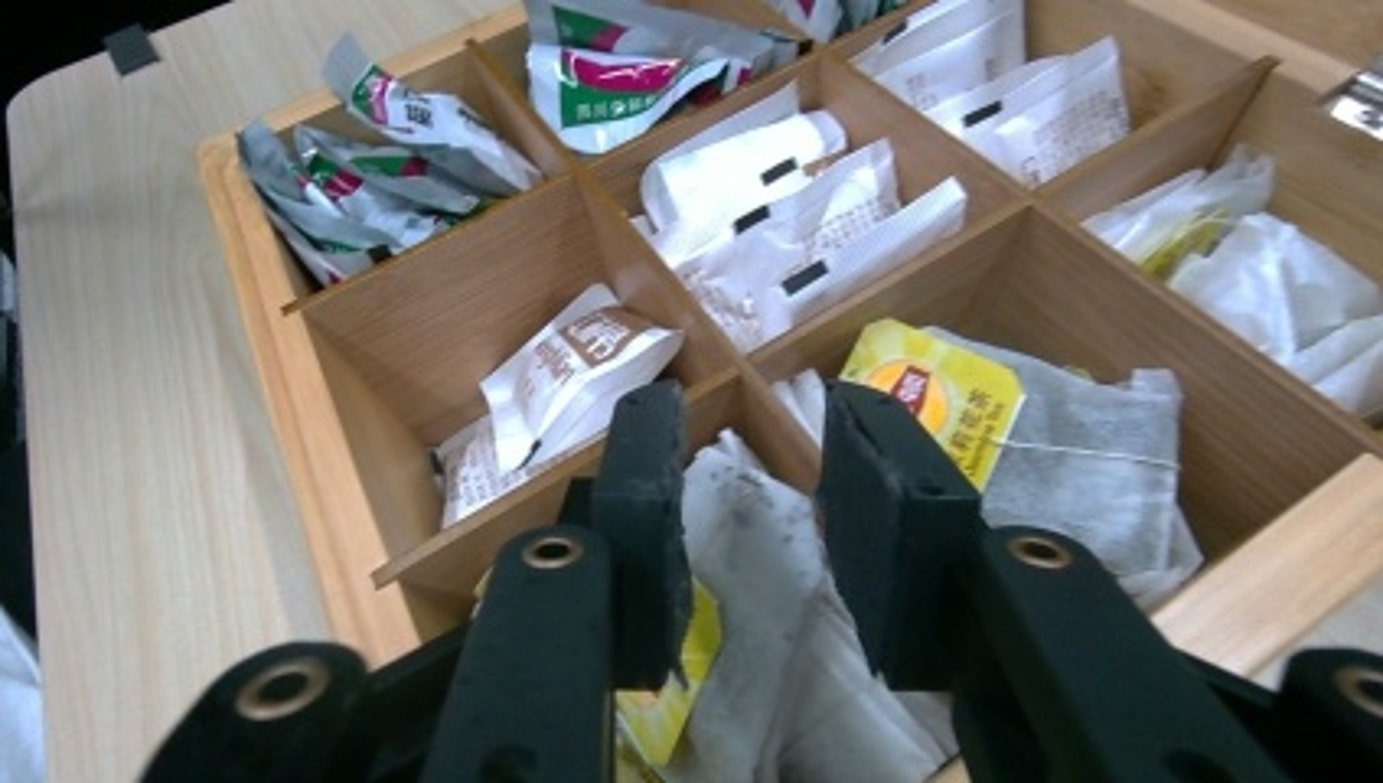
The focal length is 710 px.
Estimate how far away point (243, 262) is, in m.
0.162
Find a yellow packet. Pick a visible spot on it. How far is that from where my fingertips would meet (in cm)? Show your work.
Where the fingertips would meet: pixel (746, 432), depth ≈ 11.2 cm
Yellow packet: pixel (957, 389), depth ≈ 13.3 cm
Ahead = object depth - fingertip depth = 13.3 - 11.2 = 2.1 cm
Right of the fingertips ≈ 4.1 cm
Down from the fingertips ≈ -0.7 cm
Total distance = √(ahead² + right² + down²) = √(2.1² + 4.1² + (-0.7)²) = 4.7 cm
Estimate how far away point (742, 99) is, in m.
0.173
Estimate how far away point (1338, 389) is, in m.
0.124
